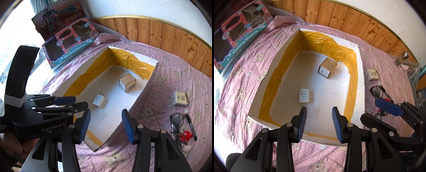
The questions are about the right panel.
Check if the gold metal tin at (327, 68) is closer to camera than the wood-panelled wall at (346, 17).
Yep
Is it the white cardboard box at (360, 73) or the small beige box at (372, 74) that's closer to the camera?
white cardboard box
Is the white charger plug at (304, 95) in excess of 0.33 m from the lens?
Nope
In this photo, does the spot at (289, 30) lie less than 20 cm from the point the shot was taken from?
Nope
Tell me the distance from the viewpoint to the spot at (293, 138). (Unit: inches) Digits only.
2.4
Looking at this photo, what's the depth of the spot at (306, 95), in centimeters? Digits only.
24.8
